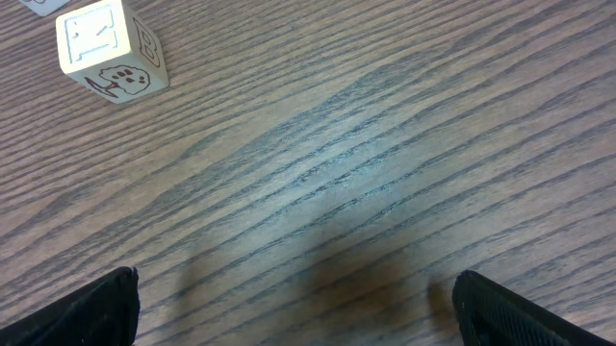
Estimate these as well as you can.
Looking through the camera, the surface at (273, 326) is about 13 centimetres away.
The surface at (184, 259) sits 14 centimetres from the camera.
Seen from the camera, of the surface at (47, 16) and the surface at (93, 249) the further one is the surface at (47, 16).
Taking depth into account, the surface at (47, 16) and the surface at (184, 259) are 16 centimetres apart.
The surface at (77, 93) sits 16 centimetres from the camera.
